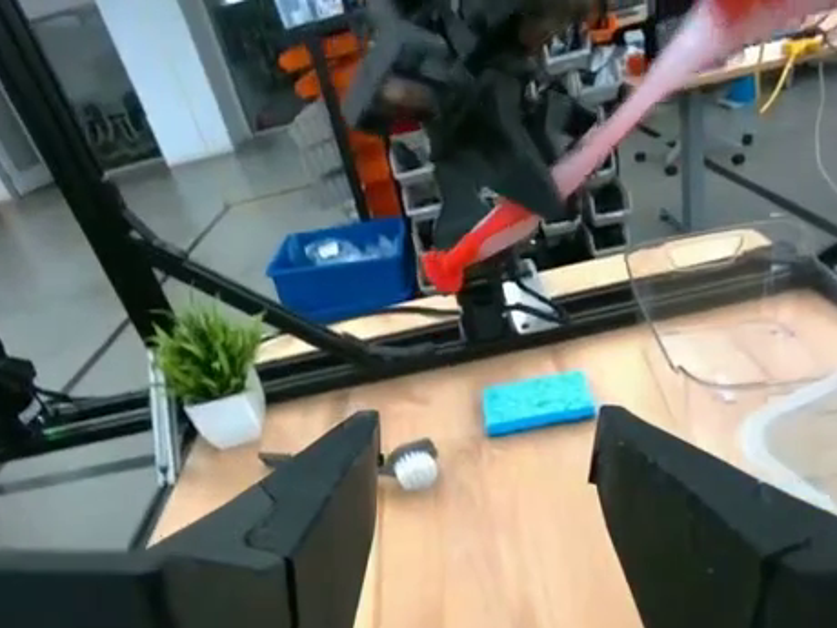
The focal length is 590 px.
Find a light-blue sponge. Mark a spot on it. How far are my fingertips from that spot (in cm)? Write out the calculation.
Where the fingertips would meet: pixel (481, 428), depth ~ 10.9 cm
Light-blue sponge: pixel (541, 401), depth ~ 57.5 cm
Forward = object depth - fingertip depth = 57.5 - 10.9 = 46.6 cm
Right of the fingertips ~ 10.4 cm
Down from the fingertips ~ 5.3 cm
Distance = sqrt(forward**2 + right**2 + down**2) = sqrt(46.6**2 + 10.4**2 + 5.3**2) = 48.0 cm
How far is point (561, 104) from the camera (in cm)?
34.5
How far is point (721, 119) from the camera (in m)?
3.649
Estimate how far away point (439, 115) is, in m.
0.314
